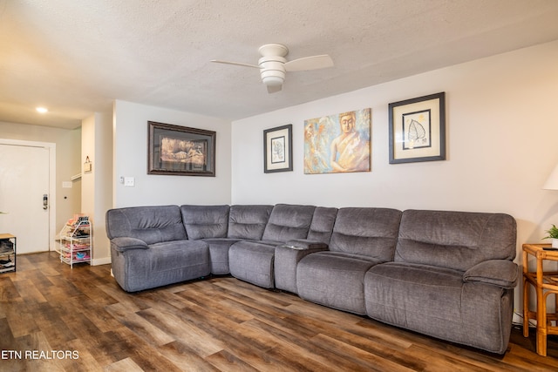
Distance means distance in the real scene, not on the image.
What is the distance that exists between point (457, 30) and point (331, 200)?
231cm

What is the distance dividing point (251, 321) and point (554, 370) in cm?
215

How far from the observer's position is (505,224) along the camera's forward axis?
2.54 metres

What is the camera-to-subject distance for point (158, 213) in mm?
4227

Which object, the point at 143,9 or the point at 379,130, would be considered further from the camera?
the point at 379,130

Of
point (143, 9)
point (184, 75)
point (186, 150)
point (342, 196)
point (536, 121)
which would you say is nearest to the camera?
point (143, 9)

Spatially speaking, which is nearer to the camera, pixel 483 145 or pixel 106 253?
pixel 483 145

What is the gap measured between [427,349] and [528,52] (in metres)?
2.64

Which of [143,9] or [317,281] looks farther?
[317,281]

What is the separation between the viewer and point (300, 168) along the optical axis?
4.45 metres

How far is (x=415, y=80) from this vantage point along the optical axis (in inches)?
130

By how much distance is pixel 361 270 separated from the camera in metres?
2.74

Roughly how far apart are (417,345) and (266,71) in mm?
2501

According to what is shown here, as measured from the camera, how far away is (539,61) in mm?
2600

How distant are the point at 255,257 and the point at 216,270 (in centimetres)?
73

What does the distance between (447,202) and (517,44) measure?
1.50 meters

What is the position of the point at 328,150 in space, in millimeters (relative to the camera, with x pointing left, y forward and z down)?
(-662, 4070, -480)

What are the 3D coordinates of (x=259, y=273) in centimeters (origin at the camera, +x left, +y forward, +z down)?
(23, 359, 103)

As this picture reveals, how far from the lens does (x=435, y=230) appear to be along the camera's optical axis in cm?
283

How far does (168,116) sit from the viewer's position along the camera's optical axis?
471 centimetres

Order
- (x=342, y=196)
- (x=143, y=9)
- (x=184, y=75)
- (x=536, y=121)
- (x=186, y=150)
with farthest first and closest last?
(x=186, y=150), (x=342, y=196), (x=184, y=75), (x=536, y=121), (x=143, y=9)

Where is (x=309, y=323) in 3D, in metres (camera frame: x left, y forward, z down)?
(-0.26, 2.65, 1.20)

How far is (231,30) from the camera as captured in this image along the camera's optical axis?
91.8 inches
